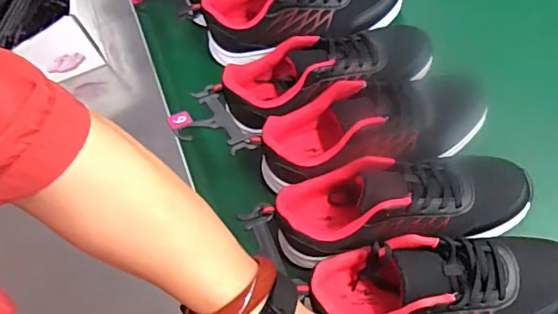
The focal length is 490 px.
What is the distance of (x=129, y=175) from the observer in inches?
12.20

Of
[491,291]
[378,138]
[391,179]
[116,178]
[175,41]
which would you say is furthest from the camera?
[175,41]

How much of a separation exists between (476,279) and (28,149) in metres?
0.357

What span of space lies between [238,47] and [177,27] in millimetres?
135

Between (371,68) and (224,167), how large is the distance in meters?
0.206

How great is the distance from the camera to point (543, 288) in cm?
43.3

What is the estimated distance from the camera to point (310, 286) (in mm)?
445

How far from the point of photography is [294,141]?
59.4 centimetres

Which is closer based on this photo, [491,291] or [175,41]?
[491,291]

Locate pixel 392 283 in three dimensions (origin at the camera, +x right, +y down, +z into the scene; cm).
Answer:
(11.2, 12.5, 47.8)

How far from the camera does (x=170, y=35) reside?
29.85 inches

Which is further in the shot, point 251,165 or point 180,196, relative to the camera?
point 251,165

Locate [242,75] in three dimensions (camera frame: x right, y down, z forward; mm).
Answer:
(-42, -99, 613)

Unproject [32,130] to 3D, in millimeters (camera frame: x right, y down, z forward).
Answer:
(-126, -14, 275)

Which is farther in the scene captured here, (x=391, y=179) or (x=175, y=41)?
(x=175, y=41)

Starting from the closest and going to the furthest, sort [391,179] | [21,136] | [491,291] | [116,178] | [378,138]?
[21,136] < [116,178] < [491,291] < [391,179] < [378,138]

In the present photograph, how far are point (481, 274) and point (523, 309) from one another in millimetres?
56

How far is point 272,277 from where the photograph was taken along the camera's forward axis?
13.70 inches

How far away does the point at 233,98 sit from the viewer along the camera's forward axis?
22.62 inches

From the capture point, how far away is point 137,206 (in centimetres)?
30.8

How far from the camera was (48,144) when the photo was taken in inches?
11.11

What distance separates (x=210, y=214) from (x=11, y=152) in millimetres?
119

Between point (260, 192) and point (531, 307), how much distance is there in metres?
0.313
